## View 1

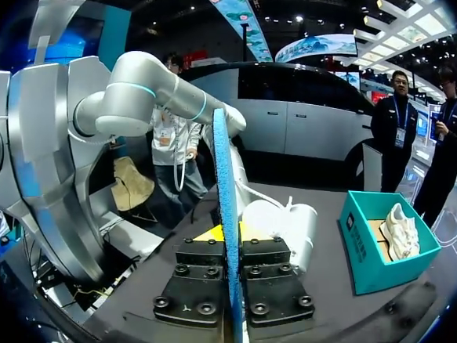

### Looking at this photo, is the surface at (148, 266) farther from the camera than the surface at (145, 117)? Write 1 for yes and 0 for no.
1

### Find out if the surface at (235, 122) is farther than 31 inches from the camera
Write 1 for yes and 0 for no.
0

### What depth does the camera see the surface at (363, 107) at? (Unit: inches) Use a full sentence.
The surface at (363, 107) has a depth from the camera of 70.5 inches.

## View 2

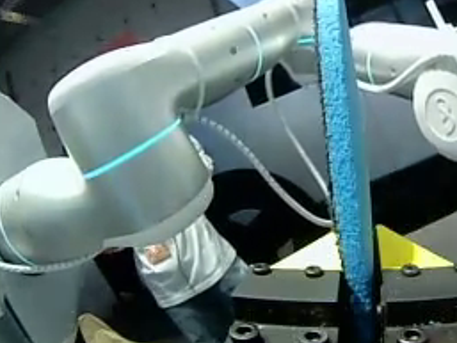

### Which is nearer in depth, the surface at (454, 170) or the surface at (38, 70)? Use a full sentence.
For the surface at (454, 170) versus the surface at (38, 70), closer to the camera is the surface at (454, 170).

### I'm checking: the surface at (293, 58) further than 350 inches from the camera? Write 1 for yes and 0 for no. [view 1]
0

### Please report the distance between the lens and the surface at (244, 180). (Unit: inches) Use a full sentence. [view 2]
The camera sees the surface at (244, 180) at a depth of 109.5 inches.

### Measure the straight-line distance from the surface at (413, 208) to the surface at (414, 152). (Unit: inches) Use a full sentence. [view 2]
The straight-line distance between the surface at (413, 208) and the surface at (414, 152) is 17.1 inches.

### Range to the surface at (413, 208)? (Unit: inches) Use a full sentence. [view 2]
The image puts the surface at (413, 208) at a depth of 99.3 inches.

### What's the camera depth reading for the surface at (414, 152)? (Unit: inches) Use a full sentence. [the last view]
The surface at (414, 152) is at a depth of 95.5 inches.

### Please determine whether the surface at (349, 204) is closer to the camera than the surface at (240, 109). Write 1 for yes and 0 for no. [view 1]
1

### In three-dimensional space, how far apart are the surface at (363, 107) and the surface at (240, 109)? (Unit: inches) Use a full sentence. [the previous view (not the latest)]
The real-world distance between the surface at (363, 107) and the surface at (240, 109) is approximately 79.2 inches.

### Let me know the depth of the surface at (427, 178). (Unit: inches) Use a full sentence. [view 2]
The camera is separated from the surface at (427, 178) by 96.2 inches.

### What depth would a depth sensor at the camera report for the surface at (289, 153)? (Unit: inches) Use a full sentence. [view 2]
From the lens, the surface at (289, 153) is about 105.5 inches away.

